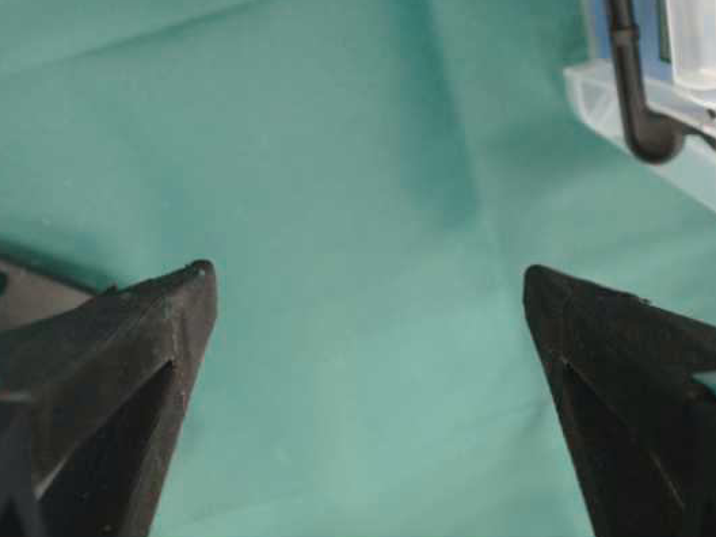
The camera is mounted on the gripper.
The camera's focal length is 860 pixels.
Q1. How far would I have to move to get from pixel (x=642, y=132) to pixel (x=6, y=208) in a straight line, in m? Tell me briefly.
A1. My estimate is 0.267m.

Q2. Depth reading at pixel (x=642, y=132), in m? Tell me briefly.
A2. Its depth is about 0.304m.

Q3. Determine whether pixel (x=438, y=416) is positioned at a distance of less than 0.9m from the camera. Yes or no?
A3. Yes

